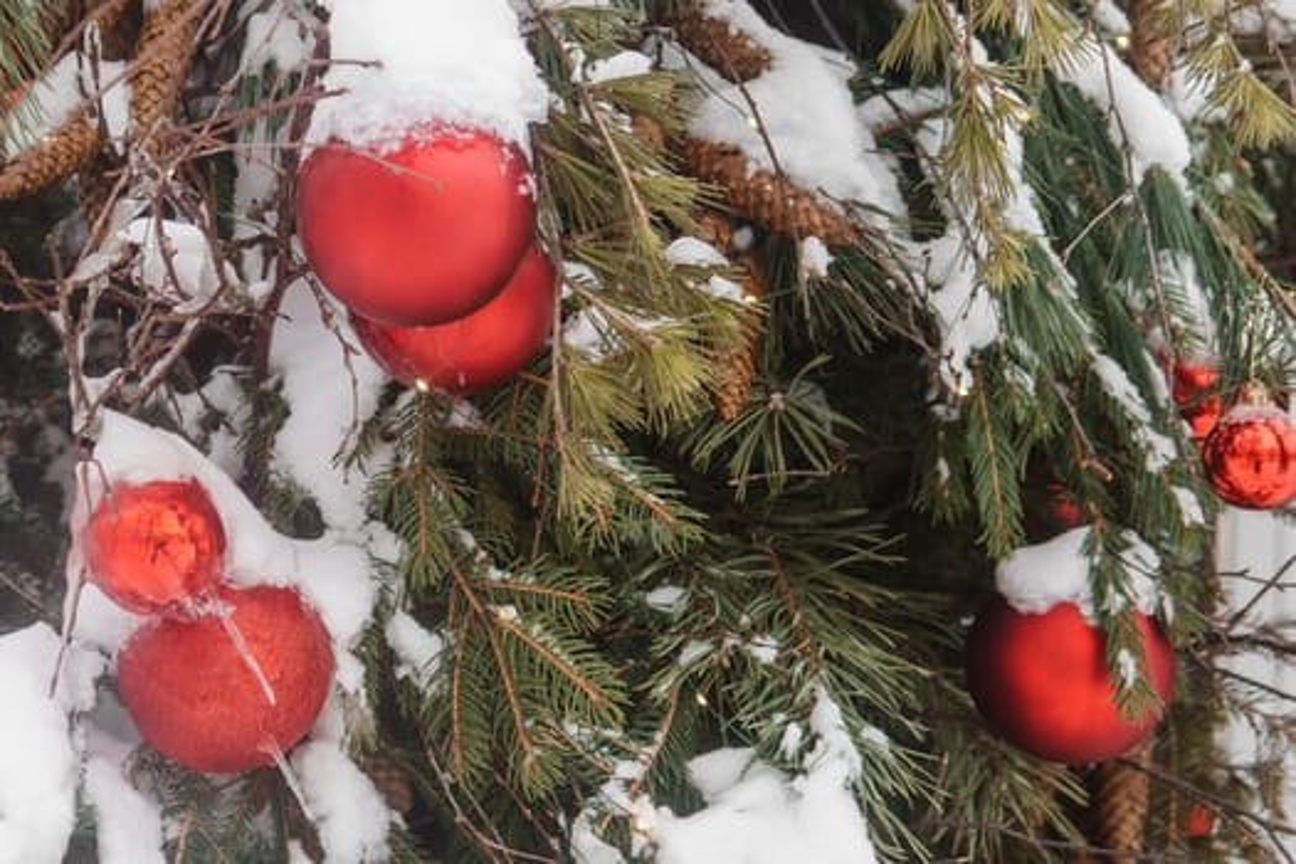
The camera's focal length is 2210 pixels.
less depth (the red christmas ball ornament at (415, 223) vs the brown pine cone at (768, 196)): red christmas ball ornament
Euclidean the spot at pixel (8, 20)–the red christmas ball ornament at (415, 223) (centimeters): 22
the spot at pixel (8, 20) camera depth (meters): 0.94
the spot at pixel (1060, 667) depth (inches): 46
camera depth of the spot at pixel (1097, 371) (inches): 46
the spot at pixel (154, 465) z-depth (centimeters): 98
